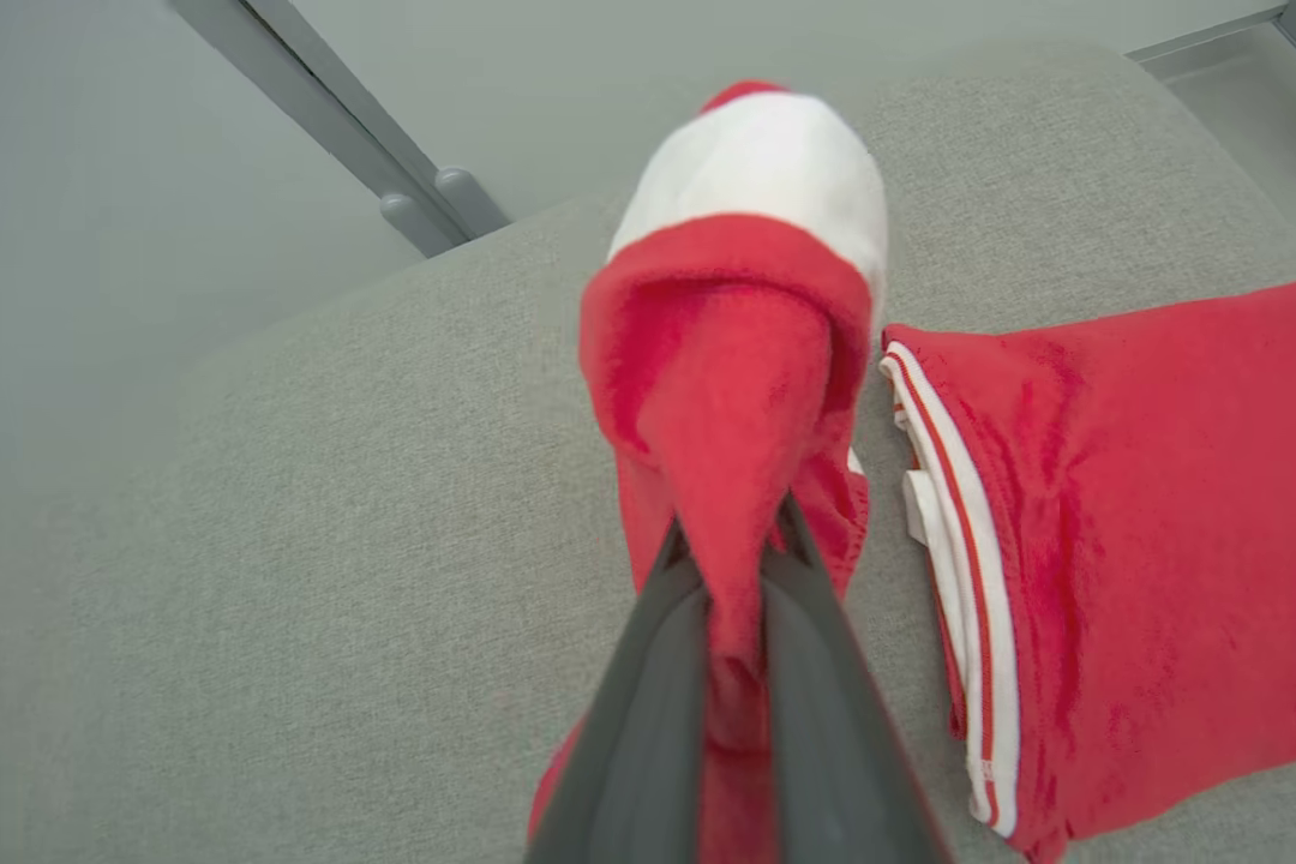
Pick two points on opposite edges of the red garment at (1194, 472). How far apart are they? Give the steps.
Real size: about 16.0 cm
Opposite edges: (1164, 308), (1249, 772)
Size in pixels = sqrt((1249 - 1164)^2 + (772 - 308)^2) = 472 px
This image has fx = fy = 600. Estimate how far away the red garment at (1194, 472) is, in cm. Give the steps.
Depth = focal length * real size / size in pixels = 600 * 16.0 / 472 = 20.3 cm
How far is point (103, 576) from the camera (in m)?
0.338
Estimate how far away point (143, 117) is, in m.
0.497
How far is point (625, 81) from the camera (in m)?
0.567
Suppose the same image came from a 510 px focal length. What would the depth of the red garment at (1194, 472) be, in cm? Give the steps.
Depth = focal length * real size / size in pixels = 510 * 16.0 / 472 = 17.3 cm
